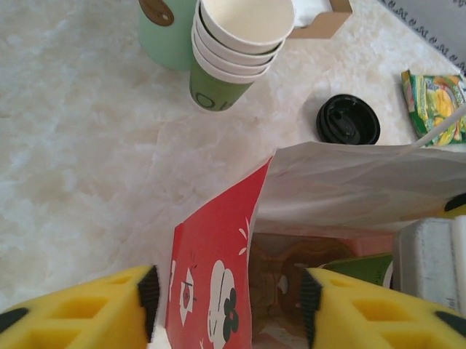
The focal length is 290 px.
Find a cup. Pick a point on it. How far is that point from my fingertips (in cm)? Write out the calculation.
Where the fingertips would meet: at (230, 281), depth ≈ 9.4 cm
Cup: at (251, 27), depth ≈ 24.4 cm
Ahead = object depth - fingertip depth = 24.4 - 9.4 = 15.0 cm
Right of the fingertips ≈ 1.9 cm
Down from the fingertips ≈ -16.3 cm
Straight-line distance = √(ahead² + right² + down²) = √(15.0² + 1.9² + (-16.3)²) = 22.2 cm
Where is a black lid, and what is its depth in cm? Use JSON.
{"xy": [346, 121], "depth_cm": 42.6}
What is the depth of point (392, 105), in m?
0.481
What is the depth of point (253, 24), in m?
0.246
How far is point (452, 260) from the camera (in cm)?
8.9
